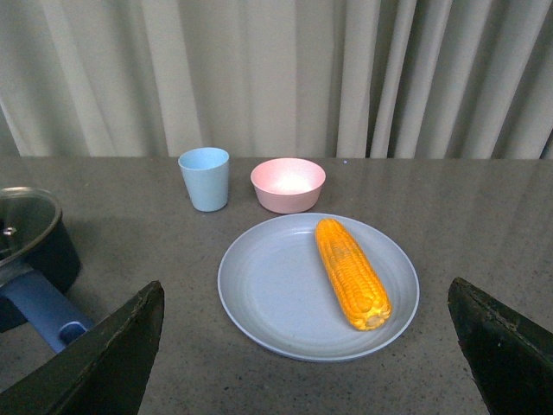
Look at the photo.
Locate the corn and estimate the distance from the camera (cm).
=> (351, 270), 36.6 cm
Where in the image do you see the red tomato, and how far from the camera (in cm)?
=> I can't spot any red tomato.
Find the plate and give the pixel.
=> (277, 286)
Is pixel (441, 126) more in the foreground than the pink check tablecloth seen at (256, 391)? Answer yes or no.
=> I can't spot any pink check tablecloth.
